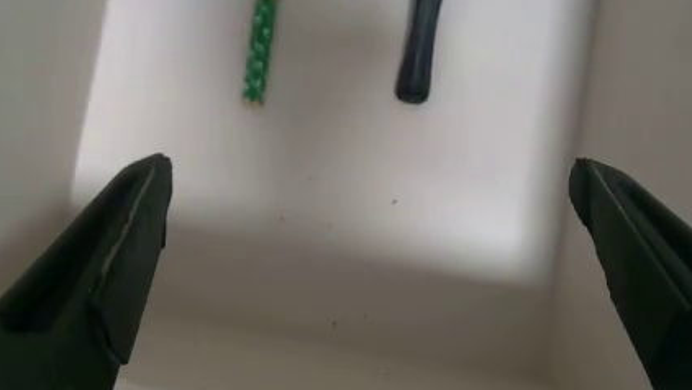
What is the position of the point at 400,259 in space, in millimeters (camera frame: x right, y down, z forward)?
(36, 43, 358)

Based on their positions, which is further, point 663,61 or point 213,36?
point 213,36

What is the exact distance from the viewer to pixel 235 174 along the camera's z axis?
1.178ft

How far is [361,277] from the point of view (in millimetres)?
357

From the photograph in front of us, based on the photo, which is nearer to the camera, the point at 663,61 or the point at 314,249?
the point at 663,61

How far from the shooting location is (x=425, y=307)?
1.172 feet

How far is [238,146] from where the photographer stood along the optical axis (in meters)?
0.361

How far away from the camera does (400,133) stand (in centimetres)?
36.5

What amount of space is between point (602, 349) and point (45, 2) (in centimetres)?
35.2

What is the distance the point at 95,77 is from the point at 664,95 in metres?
0.336

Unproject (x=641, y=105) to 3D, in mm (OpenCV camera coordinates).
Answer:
(157, -48, 285)

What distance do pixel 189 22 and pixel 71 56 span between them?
7.9cm

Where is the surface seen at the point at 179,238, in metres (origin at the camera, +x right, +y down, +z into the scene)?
(-0.110, 0.029, 0.352)

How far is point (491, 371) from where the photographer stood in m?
0.351

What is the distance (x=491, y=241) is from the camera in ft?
1.182

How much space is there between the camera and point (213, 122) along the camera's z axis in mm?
359

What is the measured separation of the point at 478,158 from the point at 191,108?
19.7cm

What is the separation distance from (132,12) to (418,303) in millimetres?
273

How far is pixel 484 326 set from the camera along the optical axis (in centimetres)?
35.8

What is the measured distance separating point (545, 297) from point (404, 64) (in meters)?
0.181
